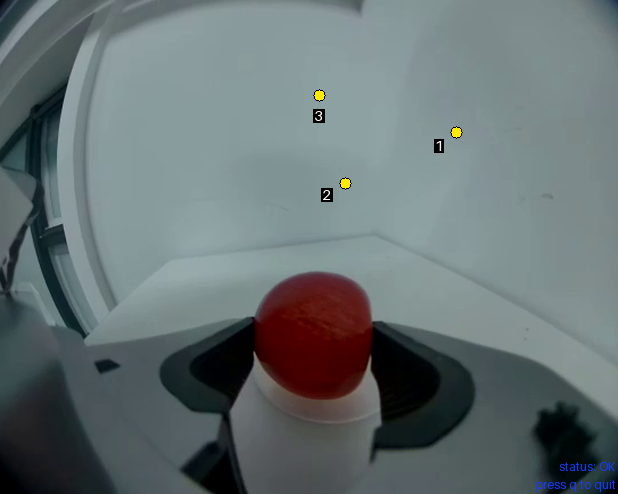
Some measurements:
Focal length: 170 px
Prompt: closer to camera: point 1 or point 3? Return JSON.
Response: {"value": "point 1"}

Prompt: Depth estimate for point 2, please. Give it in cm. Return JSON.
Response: {"value_cm": 49.6}

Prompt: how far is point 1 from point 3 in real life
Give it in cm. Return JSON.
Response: {"value_cm": 36.9}

